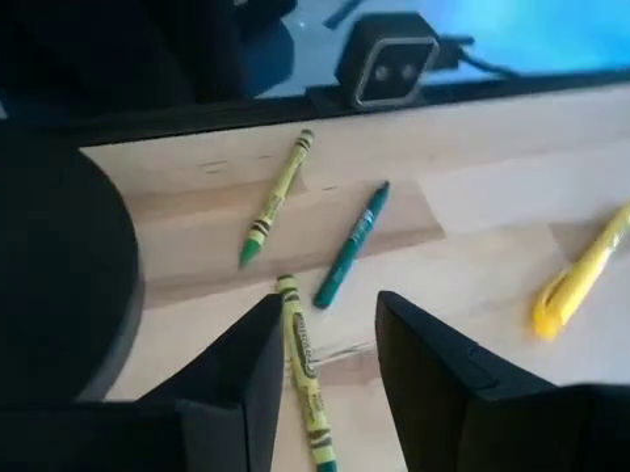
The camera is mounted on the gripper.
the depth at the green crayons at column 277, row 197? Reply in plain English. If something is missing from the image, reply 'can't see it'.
Approximately 22.2 cm.
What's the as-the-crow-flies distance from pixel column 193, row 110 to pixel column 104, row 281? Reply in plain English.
About 12.0 cm.
